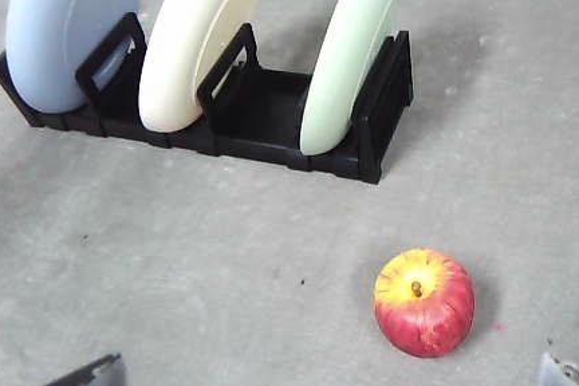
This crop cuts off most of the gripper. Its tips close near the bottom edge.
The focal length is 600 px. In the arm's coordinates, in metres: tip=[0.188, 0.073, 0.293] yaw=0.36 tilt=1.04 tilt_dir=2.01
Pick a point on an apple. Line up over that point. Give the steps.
Apple: pixel (424, 303)
Spot straight below the gripper: below the image
Gap right in the image ≈ 0.025 m
Gap up in the image ≈ 0.156 m
Image right, in the arm's axes = (cos(yaw), sin(yaw)) = (cos(0.36), sin(0.36)) = (0.936, 0.352)
Image up, in the arm's axes = (-sin(yaw), cos(yaw)) = (-0.352, 0.936)
Move = gap right * image right + gap up * image up = 0.025 * (0.936, 0.352) + 0.156 * (-0.352, 0.936) = (-0.032, 0.155) m
Goal = tip + move = (0.188, 0.073) + (-0.032, 0.155) = (0.156, 0.228) m
Distance to move = sqrt((-0.032)^2 + 0.155^2) = 0.158 m
Already lined up (within 0.02 m)? 0.158 >= 0.02, so no
